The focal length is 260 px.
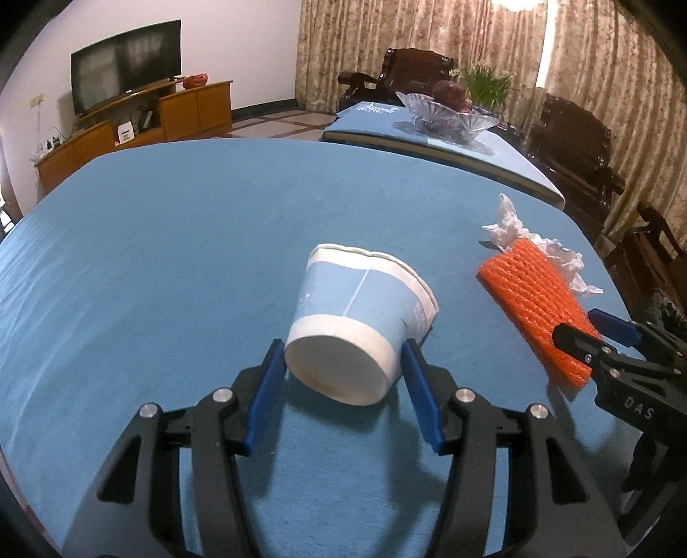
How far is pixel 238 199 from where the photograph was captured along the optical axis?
25.9 centimetres

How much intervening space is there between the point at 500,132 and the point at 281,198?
82.09 inches

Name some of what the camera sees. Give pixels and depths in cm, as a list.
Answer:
- blue tablecloth [171,257]: 19.2 cm
- blue-and-white paper cup [356,317]: 10.5 cm

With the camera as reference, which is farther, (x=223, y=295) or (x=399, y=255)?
(x=399, y=255)

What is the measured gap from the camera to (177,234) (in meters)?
0.21

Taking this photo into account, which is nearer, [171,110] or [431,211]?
[431,211]

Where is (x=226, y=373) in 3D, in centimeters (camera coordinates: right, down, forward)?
(-6.7, 5.2, 13.2)

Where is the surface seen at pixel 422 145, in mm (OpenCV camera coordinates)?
(159, -278, 473)

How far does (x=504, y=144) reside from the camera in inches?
27.48

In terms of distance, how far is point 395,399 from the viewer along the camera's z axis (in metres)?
0.13

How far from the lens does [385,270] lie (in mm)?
136

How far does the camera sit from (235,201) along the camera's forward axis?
0.26m

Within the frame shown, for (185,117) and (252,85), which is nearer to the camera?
(185,117)

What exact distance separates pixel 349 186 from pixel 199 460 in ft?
0.96

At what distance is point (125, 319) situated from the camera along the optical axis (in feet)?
0.47

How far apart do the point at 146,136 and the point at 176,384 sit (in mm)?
2634

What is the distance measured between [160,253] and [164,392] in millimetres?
134

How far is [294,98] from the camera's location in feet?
10.38
